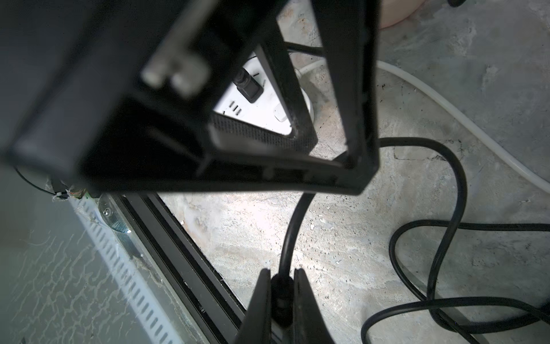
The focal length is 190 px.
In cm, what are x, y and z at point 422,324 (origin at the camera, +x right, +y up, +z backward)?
(12.7, -12.8, -17.1)

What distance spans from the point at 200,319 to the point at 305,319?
0.230m

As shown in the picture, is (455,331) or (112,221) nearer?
(455,331)

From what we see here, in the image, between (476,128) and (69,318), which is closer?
(476,128)

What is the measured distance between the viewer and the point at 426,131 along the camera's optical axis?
0.183 m

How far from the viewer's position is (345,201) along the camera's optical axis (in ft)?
0.651

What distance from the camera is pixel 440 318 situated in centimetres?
16.4

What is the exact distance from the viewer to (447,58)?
18.2cm

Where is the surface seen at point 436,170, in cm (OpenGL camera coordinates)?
(14.5, 0.0, -17.8)

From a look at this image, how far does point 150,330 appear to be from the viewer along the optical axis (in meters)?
0.251

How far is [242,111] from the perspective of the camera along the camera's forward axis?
207 mm

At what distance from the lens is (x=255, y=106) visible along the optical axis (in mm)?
202

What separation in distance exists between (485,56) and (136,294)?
0.465 metres

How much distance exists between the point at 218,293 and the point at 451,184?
26.5cm

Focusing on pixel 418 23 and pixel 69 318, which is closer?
pixel 418 23

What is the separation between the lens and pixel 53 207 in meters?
0.327

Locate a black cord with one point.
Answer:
(290, 235)

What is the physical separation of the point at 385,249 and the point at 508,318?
0.319 feet
